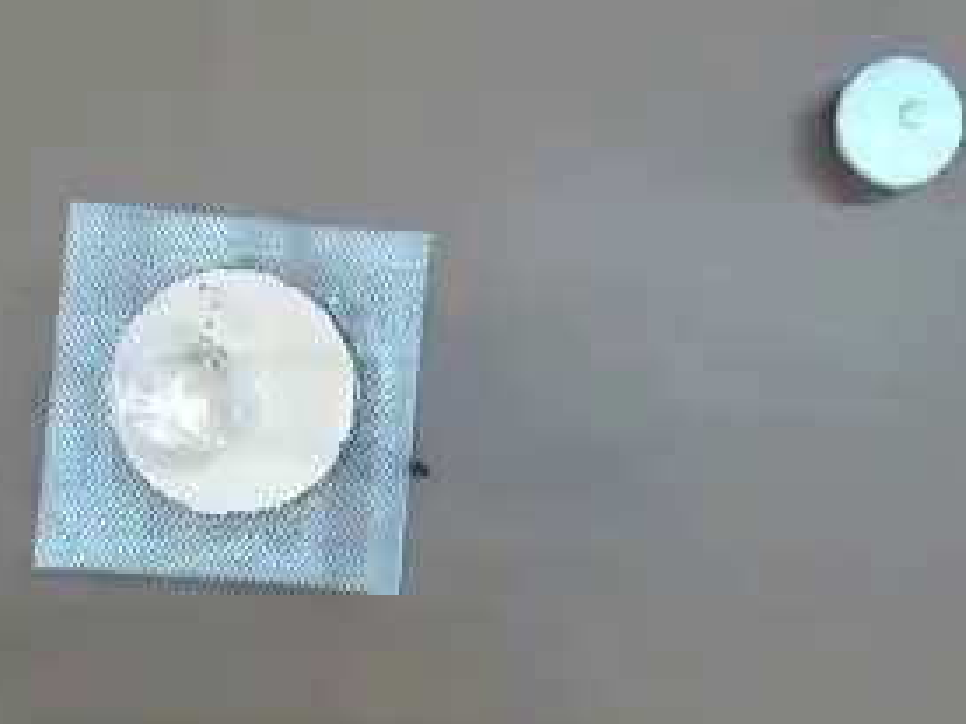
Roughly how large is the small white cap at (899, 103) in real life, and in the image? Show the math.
True size ≈ 5.4 cm
Opposite edges: (899, 57), (899, 190)
Size in pixels = 190 - 57 = 133 px
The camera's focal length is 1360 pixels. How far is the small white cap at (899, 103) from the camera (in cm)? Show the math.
Depth = focal length × true size / size in pixels = 1360 × 5.4 / 133 = 55.2 cm
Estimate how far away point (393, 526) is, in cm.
47.0
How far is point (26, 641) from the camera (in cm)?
59.9
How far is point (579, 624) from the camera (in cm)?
59.9
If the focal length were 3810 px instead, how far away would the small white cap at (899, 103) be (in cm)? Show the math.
Depth = focal length × true size / size in pixels = 3810 × 5.4 / 133 = 154.7 cm
